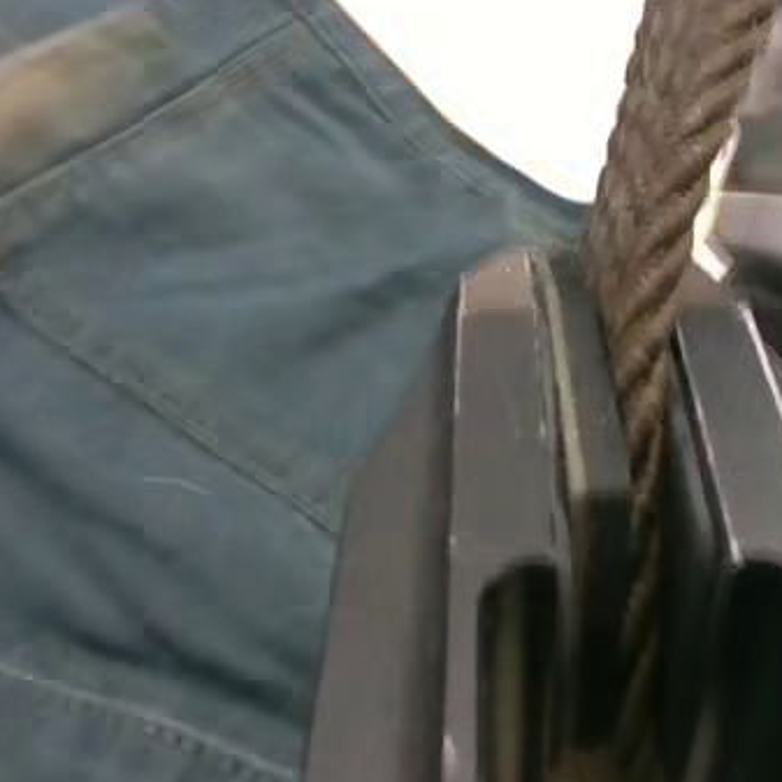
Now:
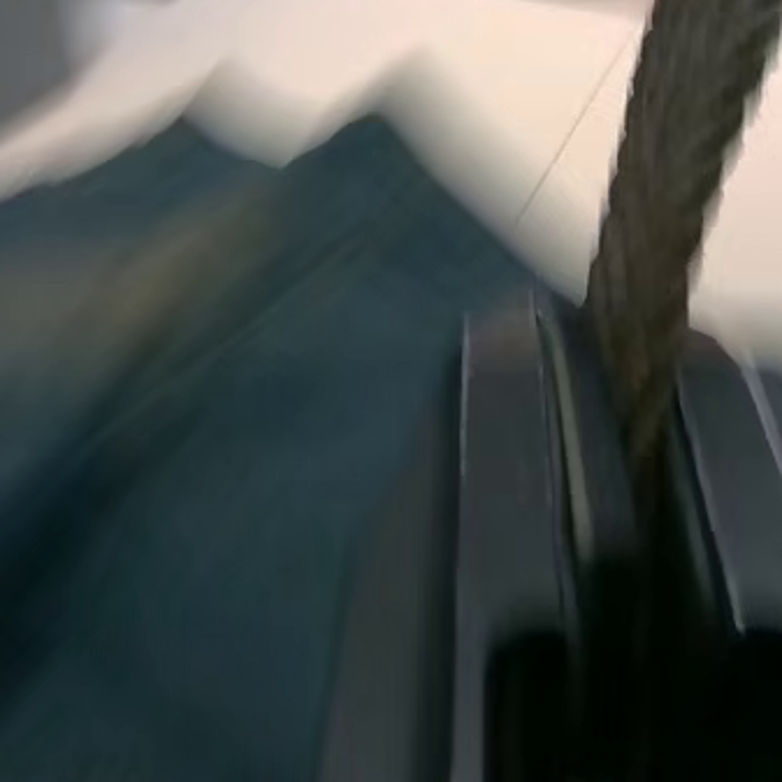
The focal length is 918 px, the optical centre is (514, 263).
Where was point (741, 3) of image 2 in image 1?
on the gripper
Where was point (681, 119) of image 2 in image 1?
on the gripper
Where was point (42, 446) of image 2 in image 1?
out of view
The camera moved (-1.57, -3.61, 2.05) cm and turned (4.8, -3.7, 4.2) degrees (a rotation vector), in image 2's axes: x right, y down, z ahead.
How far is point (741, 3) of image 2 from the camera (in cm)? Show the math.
Same point in image 1: it moves with the camera, so can't triangulate
Depth ≈ 6.2 cm
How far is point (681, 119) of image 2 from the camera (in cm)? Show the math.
Same point in image 1: it moves with the camera, so can't triangulate
Depth ≈ 6.6 cm
